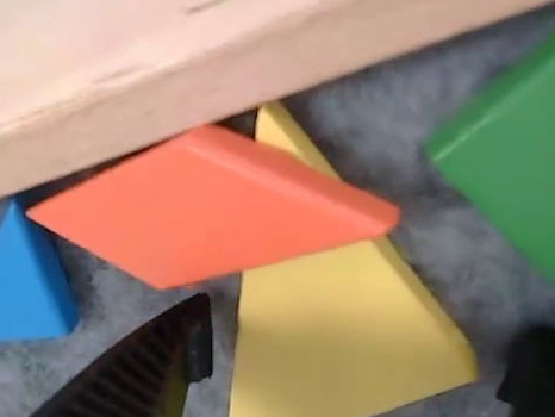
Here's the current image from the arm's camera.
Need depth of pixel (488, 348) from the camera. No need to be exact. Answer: Estimated at 0.12 metres.
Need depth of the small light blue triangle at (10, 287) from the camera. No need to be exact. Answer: Estimated at 0.12 metres.
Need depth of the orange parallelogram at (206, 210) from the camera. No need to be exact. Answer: Estimated at 0.10 metres.
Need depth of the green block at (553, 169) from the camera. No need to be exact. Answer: Estimated at 0.09 metres.
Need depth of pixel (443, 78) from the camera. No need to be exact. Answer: Estimated at 0.10 metres.
